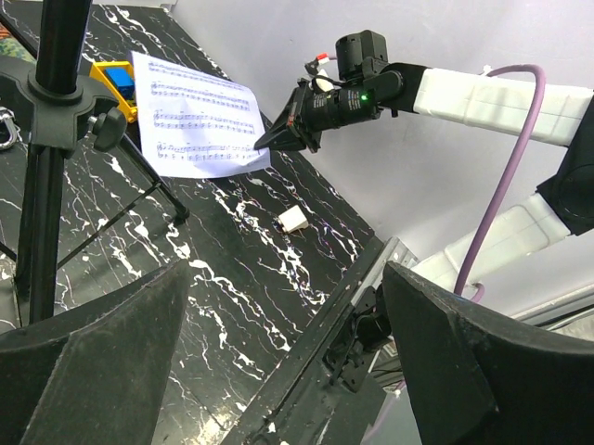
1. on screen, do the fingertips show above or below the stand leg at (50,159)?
below
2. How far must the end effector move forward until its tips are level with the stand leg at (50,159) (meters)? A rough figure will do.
~0.07 m
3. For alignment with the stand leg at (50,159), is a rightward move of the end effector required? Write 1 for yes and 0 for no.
0
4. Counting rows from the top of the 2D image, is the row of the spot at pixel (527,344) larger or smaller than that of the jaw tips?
larger
